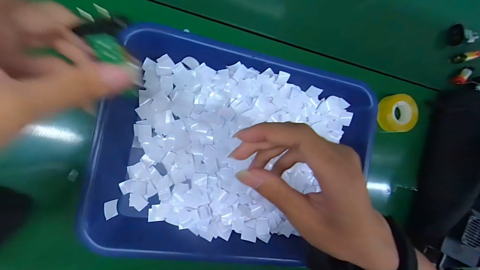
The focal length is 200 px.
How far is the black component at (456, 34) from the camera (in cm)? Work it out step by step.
Edge pixels: (455, 23), (455, 46)
Real size ≈ 3.6 cm
Size in the image = 46 − 23 = 23 px
Depth = focal length × real size ÷ size in the image = 200 × 3.6 ÷ 23 = 31.3 cm
